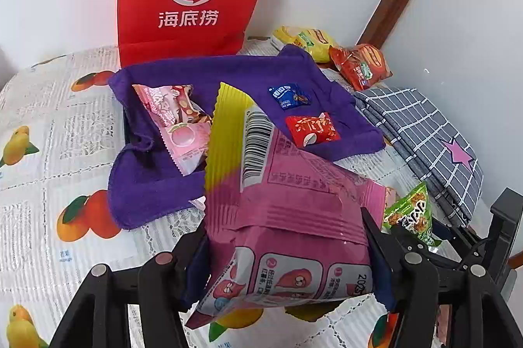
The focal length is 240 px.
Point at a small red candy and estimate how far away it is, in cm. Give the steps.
Position in the image: (311, 129)
Opposite edges: (290, 133), (333, 124)
Size in the image = √((333 − 290)² + (133 − 124)²) = 44 px
Physical size ≈ 6.1 cm
Distance from the camera = focal length × physical size ÷ size in the image = 240 × 6.1 ÷ 44 = 33.3 cm
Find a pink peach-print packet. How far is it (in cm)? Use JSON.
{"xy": [179, 120], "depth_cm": 23.5}
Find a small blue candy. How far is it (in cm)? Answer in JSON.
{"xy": [289, 96], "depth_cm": 36.0}
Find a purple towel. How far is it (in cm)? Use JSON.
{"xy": [222, 74], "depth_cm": 35.1}
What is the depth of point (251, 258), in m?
0.075
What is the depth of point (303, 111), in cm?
37.0
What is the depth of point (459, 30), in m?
0.470
